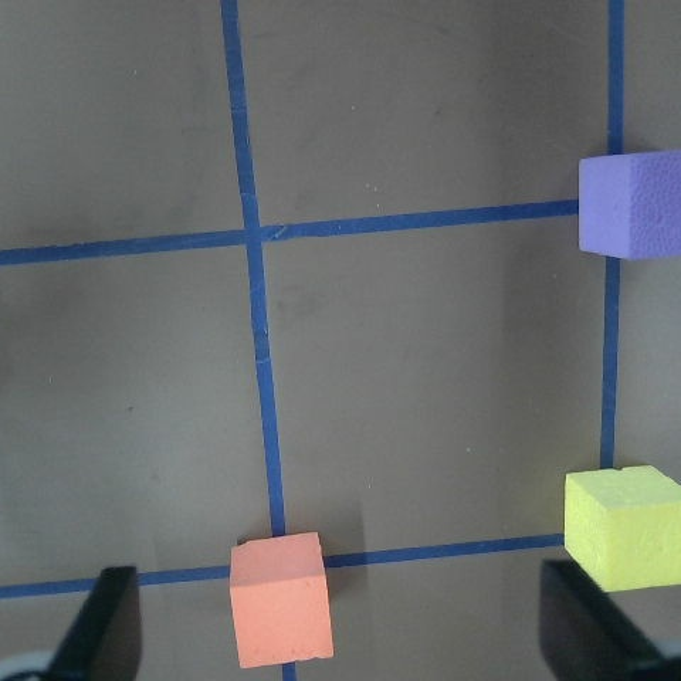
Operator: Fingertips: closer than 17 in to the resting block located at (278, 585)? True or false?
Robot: true
